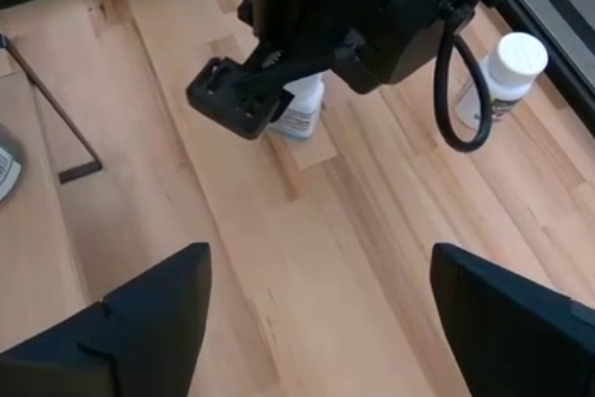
Input: gripper aperture needed for the white cap at 519,58? Answer in inches. No need to be exact. Reply in plain English.
Output: A grasp on the white cap at 519,58 requires a jaw opening of about 2 inches.
Input: Camera distance of the white cap at 519,58? Answer in inches. No need to be exact. Reply in plain English.
Output: Seen from the camera, the white cap at 519,58 lies at a depth of 15 inches.
